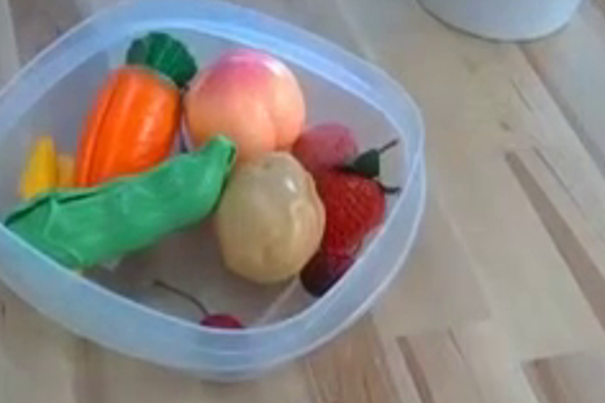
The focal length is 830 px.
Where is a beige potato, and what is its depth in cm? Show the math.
Location: (267, 214)
Edge pixels: (248, 159), (288, 279)
Size in pixels = sqrt((288 - 248)^2 + (279 - 159)^2) = 126 px
True size ≈ 5.2 cm
Distance = focal length * true size / size in pixels = 830 * 5.2 / 126 = 34.3 cm
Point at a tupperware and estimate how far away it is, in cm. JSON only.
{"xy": [108, 304], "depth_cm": 32.3}
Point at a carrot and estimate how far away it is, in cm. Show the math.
Location: (132, 124)
Edge pixels: (95, 101), (175, 128)
Size in pixels = sqrt((175 - 95)^2 + (128 - 101)^2) = 84 px
True size ≈ 3.6 cm
Distance = focal length * true size / size in pixels = 830 * 3.6 / 84 = 35.6 cm
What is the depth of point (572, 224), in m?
0.403
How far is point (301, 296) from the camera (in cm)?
35.9
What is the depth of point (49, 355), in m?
0.335
